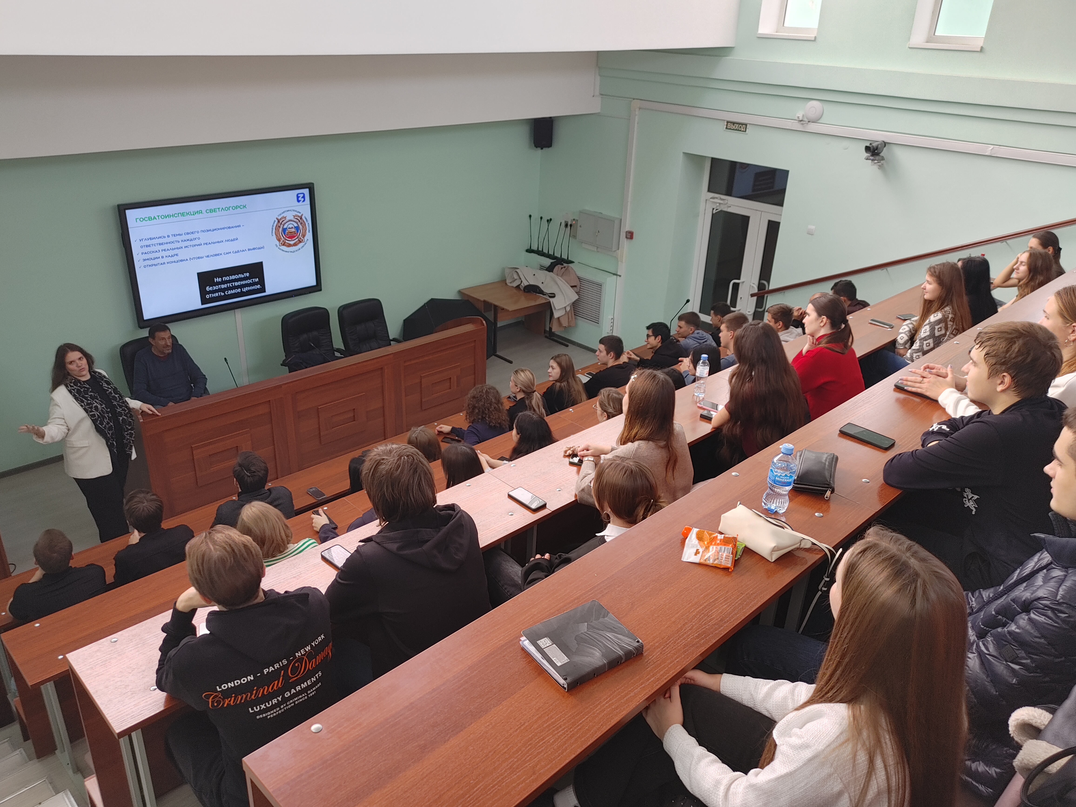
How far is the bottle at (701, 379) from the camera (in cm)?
423.7
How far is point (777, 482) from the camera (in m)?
2.19
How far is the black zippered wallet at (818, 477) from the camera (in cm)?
233.7
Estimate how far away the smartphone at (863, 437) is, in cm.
259.5
